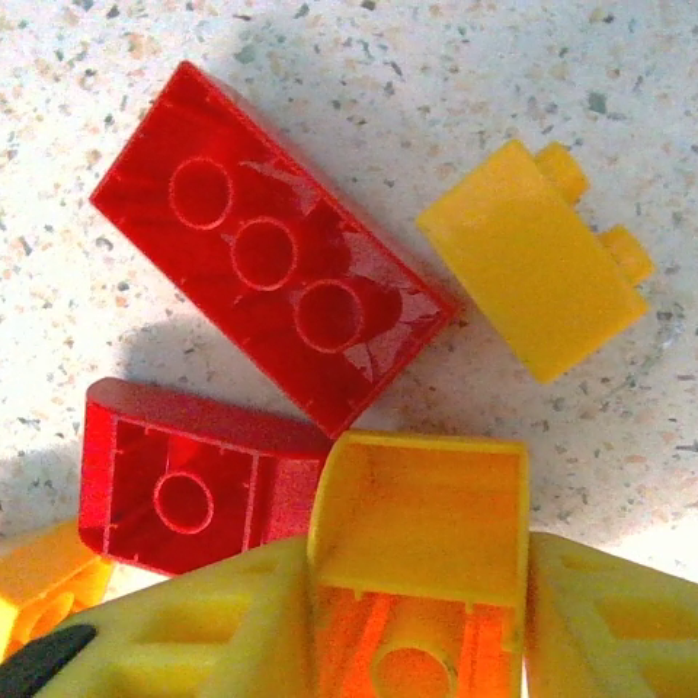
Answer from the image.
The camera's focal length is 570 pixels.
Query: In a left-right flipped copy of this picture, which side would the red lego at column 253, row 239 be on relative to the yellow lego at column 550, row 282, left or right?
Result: Right
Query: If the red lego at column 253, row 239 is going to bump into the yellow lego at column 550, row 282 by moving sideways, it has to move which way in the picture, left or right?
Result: Right
